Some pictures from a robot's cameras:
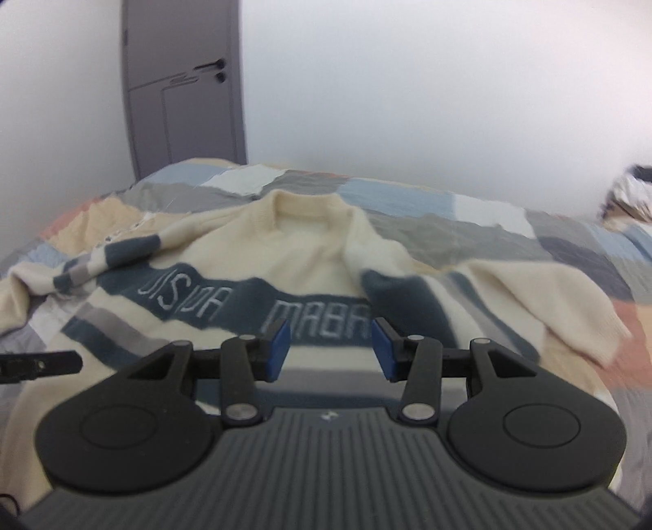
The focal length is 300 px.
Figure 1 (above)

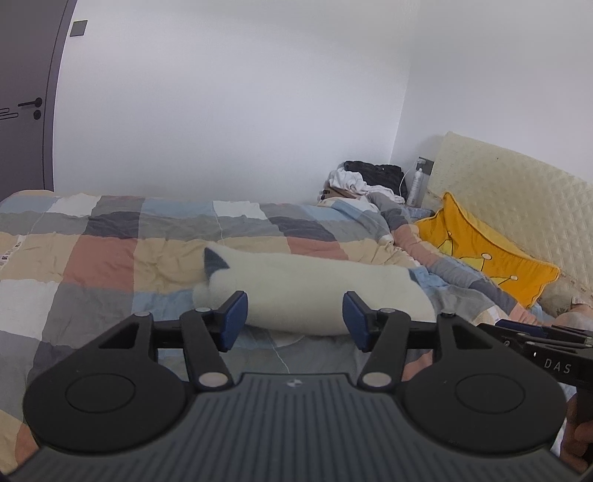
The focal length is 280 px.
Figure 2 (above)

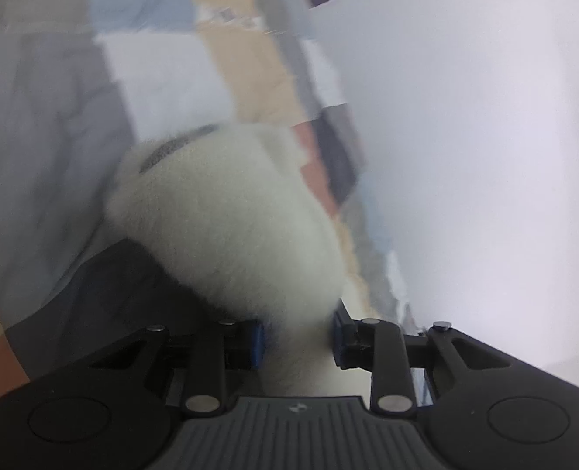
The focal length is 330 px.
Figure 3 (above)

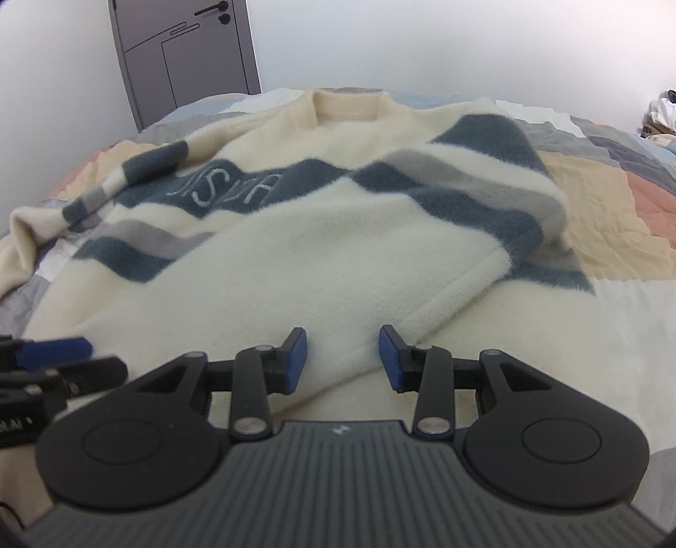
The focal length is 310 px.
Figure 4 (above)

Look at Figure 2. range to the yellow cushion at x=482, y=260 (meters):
0.841
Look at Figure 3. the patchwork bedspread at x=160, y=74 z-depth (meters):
0.262
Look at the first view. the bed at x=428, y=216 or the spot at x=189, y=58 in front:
bed at x=428, y=216
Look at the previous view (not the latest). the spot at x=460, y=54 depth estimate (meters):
0.956
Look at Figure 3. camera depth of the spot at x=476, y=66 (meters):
0.948
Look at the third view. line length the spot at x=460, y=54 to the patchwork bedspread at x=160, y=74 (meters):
1.140
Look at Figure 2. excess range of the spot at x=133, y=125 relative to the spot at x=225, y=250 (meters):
0.545
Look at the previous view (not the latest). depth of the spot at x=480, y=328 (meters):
1.370
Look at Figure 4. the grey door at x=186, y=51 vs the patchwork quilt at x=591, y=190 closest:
patchwork quilt
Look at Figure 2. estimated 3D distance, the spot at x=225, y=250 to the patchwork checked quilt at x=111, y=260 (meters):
0.260
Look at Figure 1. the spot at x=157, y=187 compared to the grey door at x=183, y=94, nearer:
spot at x=157, y=187
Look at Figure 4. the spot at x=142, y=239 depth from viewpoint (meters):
0.235
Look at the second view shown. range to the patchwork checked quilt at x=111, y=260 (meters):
0.506
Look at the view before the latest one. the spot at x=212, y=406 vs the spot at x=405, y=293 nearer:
spot at x=212, y=406
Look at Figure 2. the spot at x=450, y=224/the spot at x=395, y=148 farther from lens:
spot at x=395, y=148
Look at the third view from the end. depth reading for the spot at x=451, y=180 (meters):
1.222
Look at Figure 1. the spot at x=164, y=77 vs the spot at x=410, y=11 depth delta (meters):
0.415
